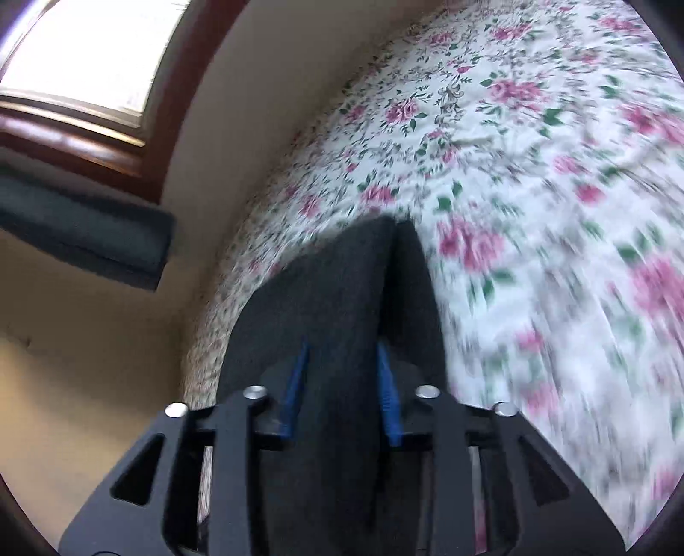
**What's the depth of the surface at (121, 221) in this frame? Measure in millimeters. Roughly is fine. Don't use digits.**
Five hundred thirty millimetres

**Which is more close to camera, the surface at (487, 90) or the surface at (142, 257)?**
The surface at (487, 90)

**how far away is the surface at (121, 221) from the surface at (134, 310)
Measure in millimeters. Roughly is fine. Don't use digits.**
Seven hundred fifty-nine millimetres

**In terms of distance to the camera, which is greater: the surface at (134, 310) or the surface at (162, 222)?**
The surface at (134, 310)

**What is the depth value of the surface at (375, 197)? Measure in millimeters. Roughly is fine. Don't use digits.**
Two hundred sixteen millimetres

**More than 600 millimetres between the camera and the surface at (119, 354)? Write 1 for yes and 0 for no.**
1

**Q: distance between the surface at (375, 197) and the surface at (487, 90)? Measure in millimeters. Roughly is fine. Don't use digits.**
One hundred thirty-four millimetres

